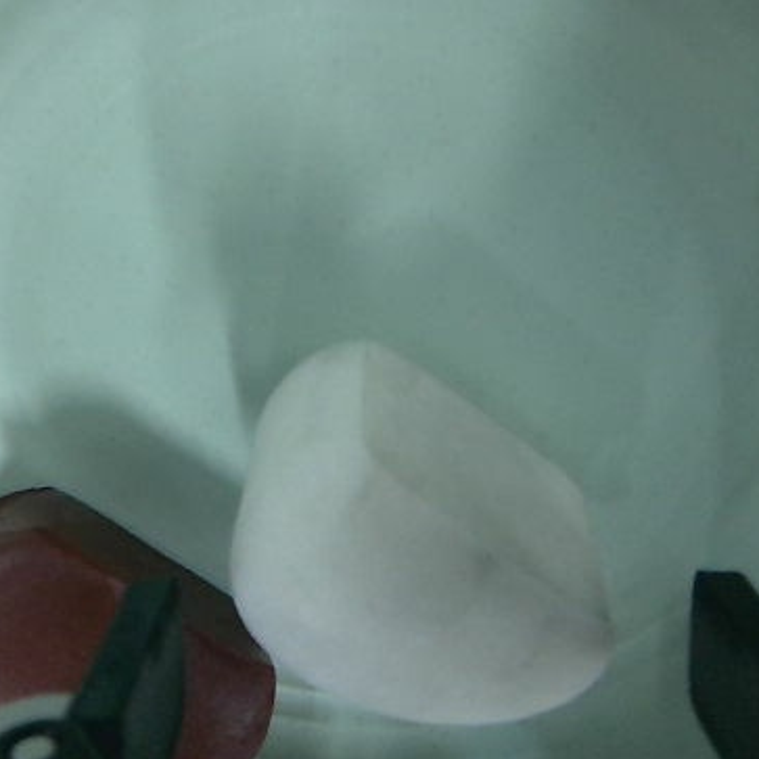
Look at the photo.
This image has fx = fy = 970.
What's the z-distance of the plate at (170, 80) from the camera? [centimetres] It's about 14.9 cm away.
Identify whether the plate is left or right of the gripper in the image. Left for the plate.
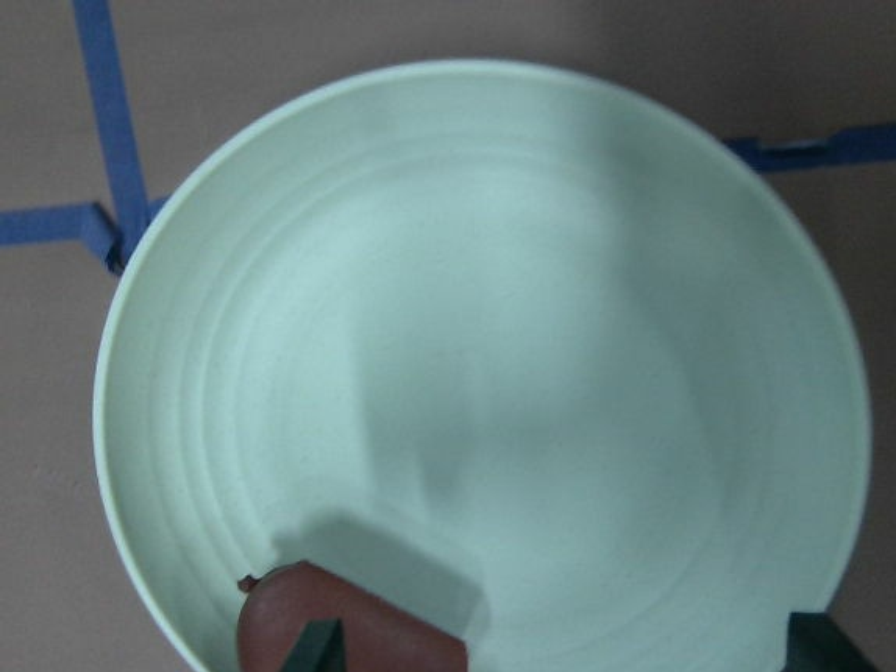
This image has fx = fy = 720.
What's the z-distance of the plate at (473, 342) from the camera? [centimetres] It's about 20.4 cm away.
Identify whether the plate is left or right of the gripper in the image. Left for the plate.
